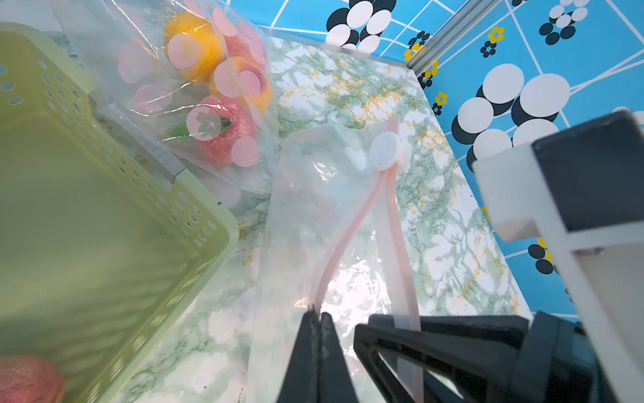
Is the spot at pixel 505,373 located more distant from the camera compared to the spot at pixel 307,119? Answer yes or no.
No.
Please estimate how far the spot at pixel 515,116 lies from the spot at pixel 580,193. Give it in centimetres. A rough figure will do.
61
How far away does the spot at pixel 208,115 sit from the point where this was shot? Give it in centimetres. A rough figure will do.
21
